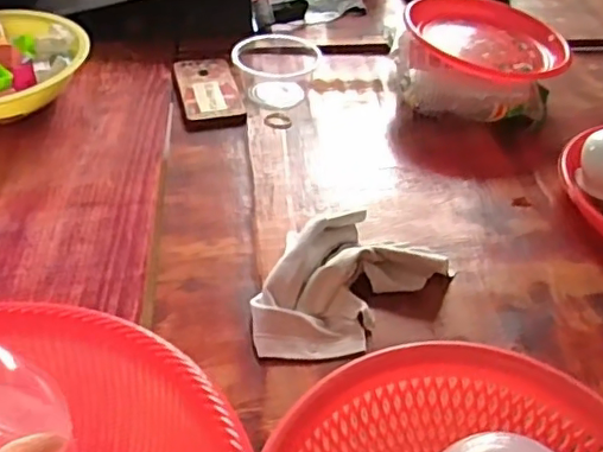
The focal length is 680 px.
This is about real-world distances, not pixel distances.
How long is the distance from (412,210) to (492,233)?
0.289 ft

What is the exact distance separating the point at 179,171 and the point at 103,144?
0.358ft

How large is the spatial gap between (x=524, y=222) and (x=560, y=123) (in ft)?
0.96

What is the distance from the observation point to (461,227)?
0.71 m

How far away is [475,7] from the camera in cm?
93.8

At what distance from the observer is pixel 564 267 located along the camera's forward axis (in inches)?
25.93

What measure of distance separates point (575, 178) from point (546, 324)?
8.96 inches

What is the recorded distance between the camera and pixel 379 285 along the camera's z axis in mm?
637

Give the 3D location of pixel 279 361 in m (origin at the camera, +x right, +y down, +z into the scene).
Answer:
(-0.018, 0.115, 0.581)

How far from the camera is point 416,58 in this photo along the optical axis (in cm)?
86.5

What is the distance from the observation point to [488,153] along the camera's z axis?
0.81m

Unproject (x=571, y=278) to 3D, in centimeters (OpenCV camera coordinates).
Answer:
(26.4, 5.1, 64.9)

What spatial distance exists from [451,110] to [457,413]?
47.2 cm

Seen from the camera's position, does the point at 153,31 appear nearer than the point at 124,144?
No

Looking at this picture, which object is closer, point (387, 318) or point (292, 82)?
point (387, 318)

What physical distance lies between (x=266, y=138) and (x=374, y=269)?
0.27 meters

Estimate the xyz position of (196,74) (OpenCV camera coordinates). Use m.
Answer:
(-0.142, -0.207, 0.924)

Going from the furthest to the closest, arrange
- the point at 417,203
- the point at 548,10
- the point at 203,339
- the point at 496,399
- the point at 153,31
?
the point at 548,10, the point at 153,31, the point at 417,203, the point at 203,339, the point at 496,399

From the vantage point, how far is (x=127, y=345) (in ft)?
1.47

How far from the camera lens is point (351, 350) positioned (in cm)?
59.1

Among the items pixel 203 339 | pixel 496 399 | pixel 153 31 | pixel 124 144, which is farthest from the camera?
pixel 153 31

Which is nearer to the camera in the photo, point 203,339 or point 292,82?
point 203,339

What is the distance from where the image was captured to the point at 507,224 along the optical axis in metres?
0.72
